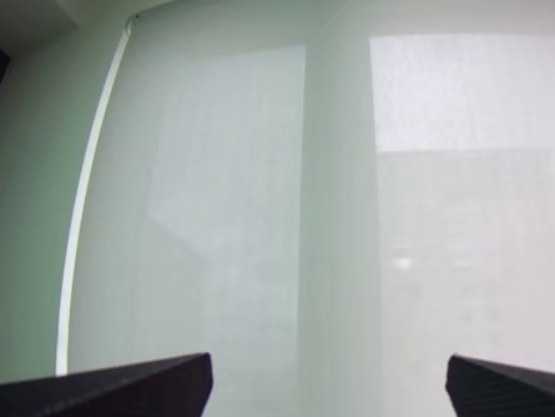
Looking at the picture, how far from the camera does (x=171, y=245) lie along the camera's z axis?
2.487 ft

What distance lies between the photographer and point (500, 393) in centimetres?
7.1

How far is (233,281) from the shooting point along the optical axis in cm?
69.7

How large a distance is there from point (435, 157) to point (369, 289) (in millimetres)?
247

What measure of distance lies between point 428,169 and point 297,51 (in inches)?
14.81

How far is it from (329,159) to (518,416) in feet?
2.242

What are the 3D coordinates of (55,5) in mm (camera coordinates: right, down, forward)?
(-687, -627, 1082)

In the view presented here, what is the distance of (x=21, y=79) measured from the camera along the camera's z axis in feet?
3.847

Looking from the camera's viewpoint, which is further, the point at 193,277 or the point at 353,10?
the point at 353,10

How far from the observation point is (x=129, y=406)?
6.7 cm

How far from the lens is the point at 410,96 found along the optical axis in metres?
0.739

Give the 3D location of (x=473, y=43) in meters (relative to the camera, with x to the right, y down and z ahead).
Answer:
(0.376, -0.341, 0.753)

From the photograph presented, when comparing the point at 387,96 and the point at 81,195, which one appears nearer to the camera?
the point at 387,96

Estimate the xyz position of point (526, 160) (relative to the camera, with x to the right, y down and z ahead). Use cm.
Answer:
(41.3, -9.0, 63.6)

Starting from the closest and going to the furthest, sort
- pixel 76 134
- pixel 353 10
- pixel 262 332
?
pixel 262 332, pixel 353 10, pixel 76 134

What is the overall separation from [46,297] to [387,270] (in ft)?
2.266

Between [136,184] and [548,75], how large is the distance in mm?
834

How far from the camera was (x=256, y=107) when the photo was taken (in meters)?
0.822

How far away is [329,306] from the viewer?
0.637 metres

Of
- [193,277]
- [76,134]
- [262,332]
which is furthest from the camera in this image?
[76,134]

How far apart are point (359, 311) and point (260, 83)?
49.1cm

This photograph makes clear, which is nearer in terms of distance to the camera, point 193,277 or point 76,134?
point 193,277

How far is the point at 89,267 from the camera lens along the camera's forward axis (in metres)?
0.800
